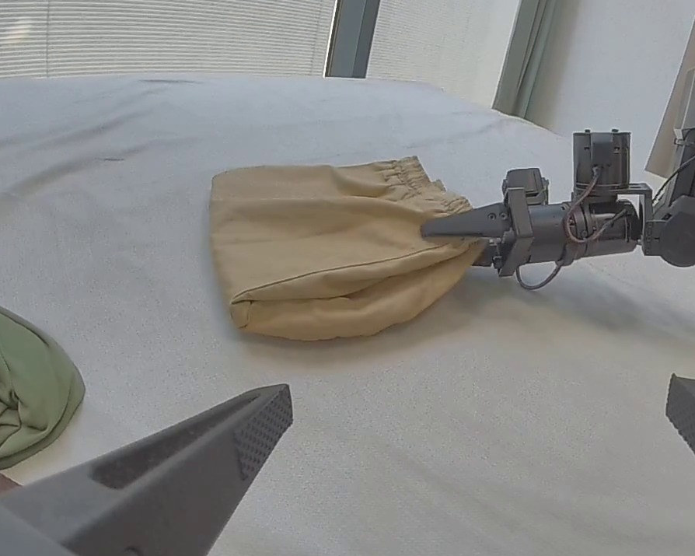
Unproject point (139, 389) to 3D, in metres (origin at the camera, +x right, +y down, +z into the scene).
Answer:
(-0.133, 0.073, 0.258)

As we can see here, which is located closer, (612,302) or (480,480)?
(480,480)

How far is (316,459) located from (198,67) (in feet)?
4.204

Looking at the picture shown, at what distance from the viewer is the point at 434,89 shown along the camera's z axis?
142.1 cm

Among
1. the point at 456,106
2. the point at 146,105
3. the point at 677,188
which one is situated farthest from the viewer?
the point at 456,106

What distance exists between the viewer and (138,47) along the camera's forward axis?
40.61 inches

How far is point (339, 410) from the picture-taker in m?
0.264

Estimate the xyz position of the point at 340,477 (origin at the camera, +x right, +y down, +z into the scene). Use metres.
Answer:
(-0.009, 0.113, 0.228)

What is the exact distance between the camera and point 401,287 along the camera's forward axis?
0.319 metres

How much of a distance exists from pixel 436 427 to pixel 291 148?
50.9 centimetres

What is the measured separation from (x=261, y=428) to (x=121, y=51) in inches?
50.64

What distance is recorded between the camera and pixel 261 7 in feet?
3.819

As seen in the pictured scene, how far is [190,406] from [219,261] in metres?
0.116

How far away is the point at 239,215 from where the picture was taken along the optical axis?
0.371 metres

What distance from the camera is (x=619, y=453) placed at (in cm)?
23.2

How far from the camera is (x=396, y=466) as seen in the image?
23.5 centimetres

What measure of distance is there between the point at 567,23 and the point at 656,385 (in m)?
2.026

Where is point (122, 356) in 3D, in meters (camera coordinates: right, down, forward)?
(-0.154, 0.057, 0.276)

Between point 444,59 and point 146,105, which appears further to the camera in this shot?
point 444,59

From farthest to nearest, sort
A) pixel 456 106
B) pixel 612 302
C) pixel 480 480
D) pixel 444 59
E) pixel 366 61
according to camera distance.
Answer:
pixel 444 59 > pixel 366 61 > pixel 456 106 > pixel 612 302 > pixel 480 480

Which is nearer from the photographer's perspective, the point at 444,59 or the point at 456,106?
the point at 456,106

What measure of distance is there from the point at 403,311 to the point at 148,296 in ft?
0.658

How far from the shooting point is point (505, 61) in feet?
5.573
